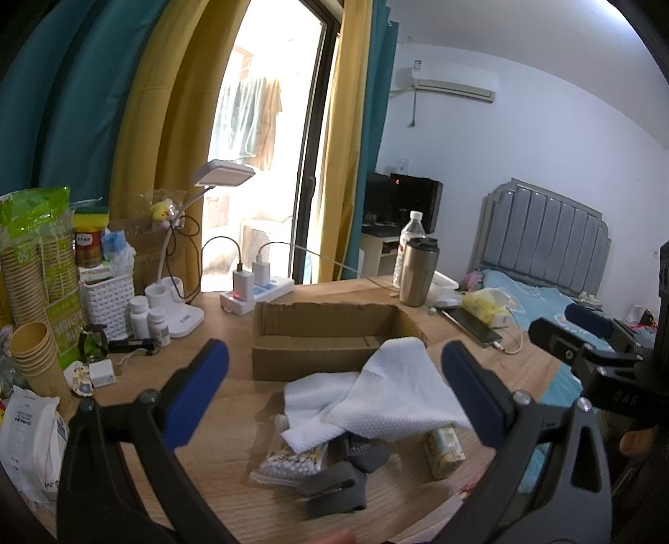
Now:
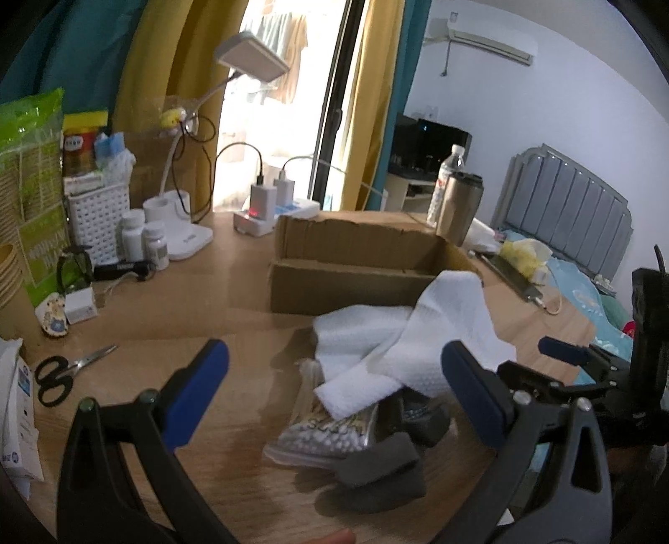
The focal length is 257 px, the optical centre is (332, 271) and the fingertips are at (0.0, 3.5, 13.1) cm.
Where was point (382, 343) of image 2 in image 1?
[333, 401]
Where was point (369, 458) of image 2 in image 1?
[319, 477]
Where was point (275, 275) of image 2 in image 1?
[253, 355]
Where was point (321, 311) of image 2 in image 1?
[291, 378]
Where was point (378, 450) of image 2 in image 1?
[326, 473]
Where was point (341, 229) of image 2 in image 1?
[307, 310]
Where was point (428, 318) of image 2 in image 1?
[371, 381]
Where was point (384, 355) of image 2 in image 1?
[331, 410]
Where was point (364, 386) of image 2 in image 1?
[317, 431]
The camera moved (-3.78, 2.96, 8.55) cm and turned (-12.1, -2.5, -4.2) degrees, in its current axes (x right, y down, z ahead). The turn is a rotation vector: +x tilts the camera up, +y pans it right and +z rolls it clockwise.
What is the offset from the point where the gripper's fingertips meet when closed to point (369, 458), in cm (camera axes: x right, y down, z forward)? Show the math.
In image 1: (319, 477)
Lens distortion: too large to triangulate
Depth ≈ 12.5 cm
Right of the camera ≈ 2.3 cm
Down from the camera ≈ 11.4 cm
Offset = (right, down, depth) - fingertips = (2.3, 11.4, 12.5) - (0.0, 3.5, 13.1) = (2.3, 7.9, -0.6) cm
Between the fingers? no
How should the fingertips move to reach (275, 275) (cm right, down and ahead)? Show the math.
In image 1: (253, 355)
Lens distortion: too large to triangulate
Depth ≈ 24.5 cm
Right of the camera = (x - centre x) * depth / focal length = (275 - 332) * 24.5 / 257 = -5.4 cm
Down from the camera = (y - centre y) * depth / focal length = (275 - 271) * 24.5 / 257 = 0.4 cm
Offset = (right, down, depth) - fingertips = (-5.4, 0.4, 24.5) - (0.0, 3.5, 13.1) = (-5.4, -3.1, 11.4) cm
Between the fingers? no
